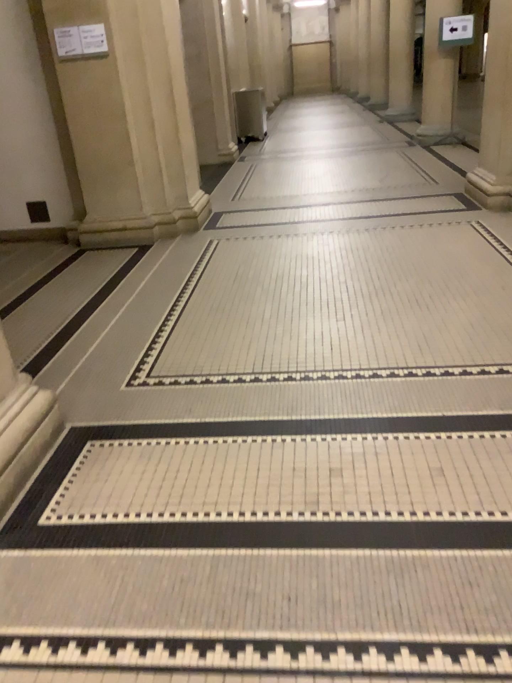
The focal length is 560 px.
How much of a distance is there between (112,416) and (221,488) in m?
0.76

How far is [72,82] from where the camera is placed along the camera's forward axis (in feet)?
16.0

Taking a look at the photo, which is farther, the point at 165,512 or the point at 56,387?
the point at 56,387

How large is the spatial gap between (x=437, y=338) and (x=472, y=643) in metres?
1.75

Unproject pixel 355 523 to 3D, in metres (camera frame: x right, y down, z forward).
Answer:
(0.32, 0.61, 1.80)

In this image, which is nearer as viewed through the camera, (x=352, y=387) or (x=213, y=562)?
(x=213, y=562)

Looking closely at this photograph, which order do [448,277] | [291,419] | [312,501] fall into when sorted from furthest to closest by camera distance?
[448,277] → [291,419] → [312,501]

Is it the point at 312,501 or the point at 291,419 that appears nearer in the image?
the point at 312,501

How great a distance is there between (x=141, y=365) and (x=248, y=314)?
2.64ft

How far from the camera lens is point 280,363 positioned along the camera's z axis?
286 cm

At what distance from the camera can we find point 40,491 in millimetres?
2082

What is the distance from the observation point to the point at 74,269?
184 inches

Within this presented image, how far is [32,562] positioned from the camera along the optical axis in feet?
5.79

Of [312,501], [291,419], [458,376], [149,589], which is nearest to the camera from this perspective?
[149,589]

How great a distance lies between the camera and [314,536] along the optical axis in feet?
5.82

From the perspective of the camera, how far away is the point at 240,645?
56.9 inches

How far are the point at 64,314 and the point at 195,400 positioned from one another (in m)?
1.59

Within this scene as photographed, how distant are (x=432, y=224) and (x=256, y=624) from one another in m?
4.12

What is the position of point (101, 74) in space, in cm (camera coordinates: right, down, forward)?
(-132, -223, 483)

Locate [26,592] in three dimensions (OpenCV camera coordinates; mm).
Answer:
(-678, 767, 1667)

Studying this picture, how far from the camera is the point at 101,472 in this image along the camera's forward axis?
7.11ft

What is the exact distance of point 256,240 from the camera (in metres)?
4.97

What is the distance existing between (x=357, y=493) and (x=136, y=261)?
3332mm
